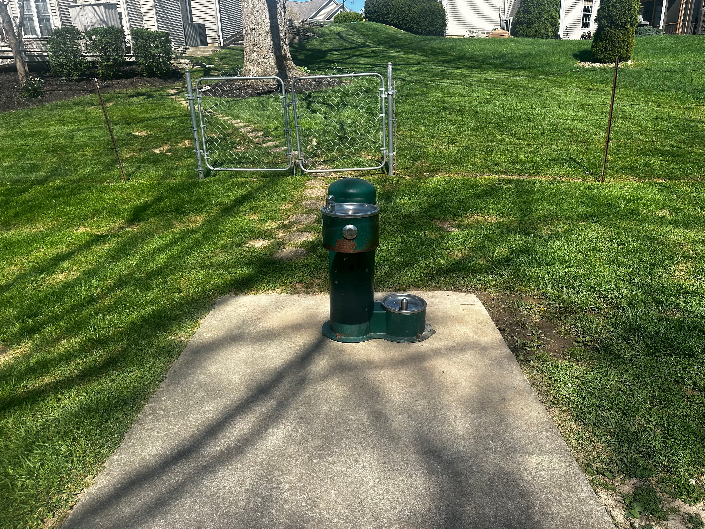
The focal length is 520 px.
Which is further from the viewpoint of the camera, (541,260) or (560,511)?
(541,260)

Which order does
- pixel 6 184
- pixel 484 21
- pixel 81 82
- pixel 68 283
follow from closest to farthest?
1. pixel 68 283
2. pixel 6 184
3. pixel 81 82
4. pixel 484 21

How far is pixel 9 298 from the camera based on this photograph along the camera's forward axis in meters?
4.40

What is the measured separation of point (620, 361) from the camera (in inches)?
126

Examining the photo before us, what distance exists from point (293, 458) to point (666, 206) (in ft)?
18.4

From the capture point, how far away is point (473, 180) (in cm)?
736

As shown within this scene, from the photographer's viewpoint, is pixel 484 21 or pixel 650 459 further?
pixel 484 21

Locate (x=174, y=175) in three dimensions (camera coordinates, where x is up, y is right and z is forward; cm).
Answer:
(142, -285, 830)

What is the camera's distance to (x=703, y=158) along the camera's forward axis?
26.8 feet

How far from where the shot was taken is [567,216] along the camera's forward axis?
5879 mm

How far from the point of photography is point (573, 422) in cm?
269

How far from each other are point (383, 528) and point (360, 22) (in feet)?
97.9

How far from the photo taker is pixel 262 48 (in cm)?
1362

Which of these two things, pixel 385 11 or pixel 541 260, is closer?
pixel 541 260

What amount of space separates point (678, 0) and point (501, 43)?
14321 mm

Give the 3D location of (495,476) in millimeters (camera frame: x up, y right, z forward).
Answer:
(-944, 640, 2316)

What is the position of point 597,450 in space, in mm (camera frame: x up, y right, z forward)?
(-892, 1175, 2490)

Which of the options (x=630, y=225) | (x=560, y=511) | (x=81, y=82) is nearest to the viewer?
(x=560, y=511)

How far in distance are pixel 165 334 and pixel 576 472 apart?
2.73 metres

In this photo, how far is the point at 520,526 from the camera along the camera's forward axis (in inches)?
81.5

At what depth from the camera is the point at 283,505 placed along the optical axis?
218cm

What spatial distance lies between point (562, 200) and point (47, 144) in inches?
371

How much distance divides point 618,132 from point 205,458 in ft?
32.4
